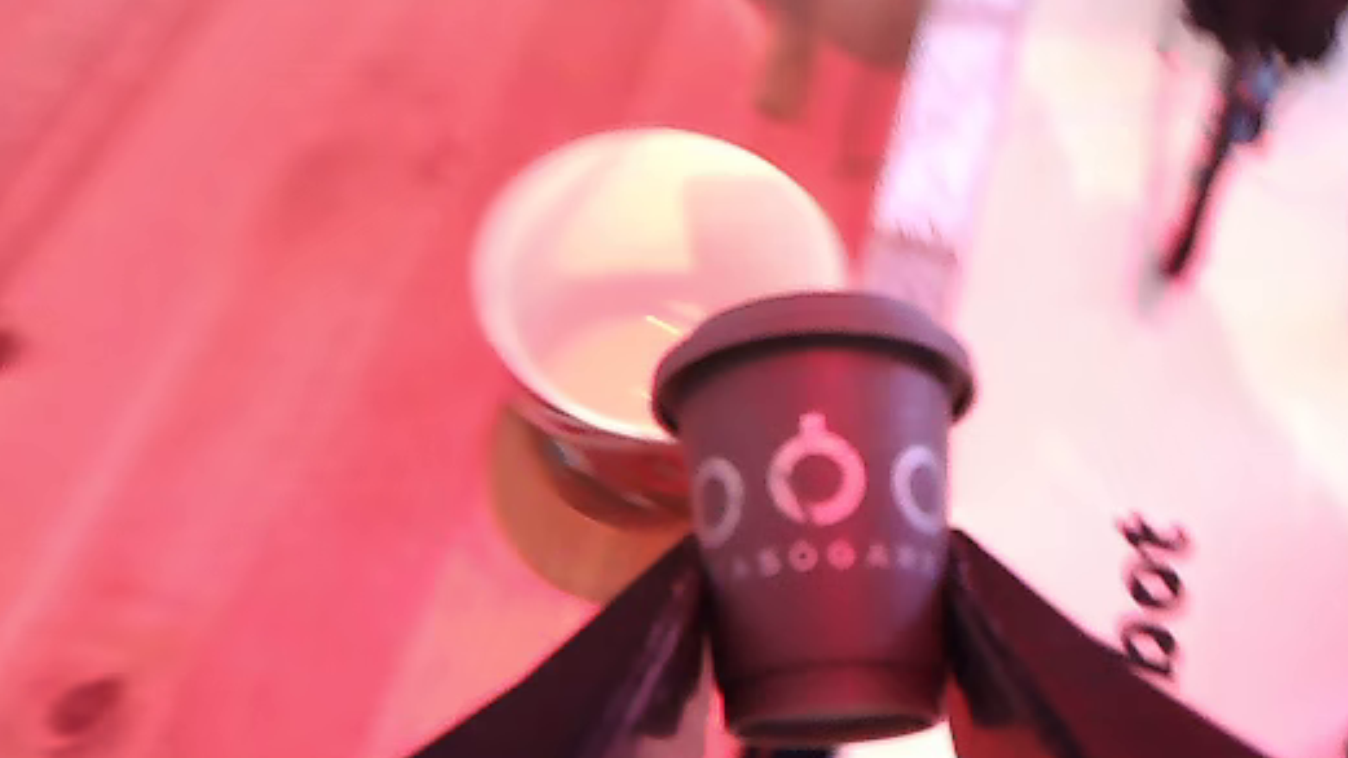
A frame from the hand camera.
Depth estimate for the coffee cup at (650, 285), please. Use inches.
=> 12.4 in
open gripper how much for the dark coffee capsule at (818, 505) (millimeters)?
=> 24 mm
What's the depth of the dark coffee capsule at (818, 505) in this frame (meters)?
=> 0.107 m
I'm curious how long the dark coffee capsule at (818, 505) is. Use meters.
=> 0.041 m
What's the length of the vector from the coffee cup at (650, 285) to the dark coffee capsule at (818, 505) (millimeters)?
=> 212 mm
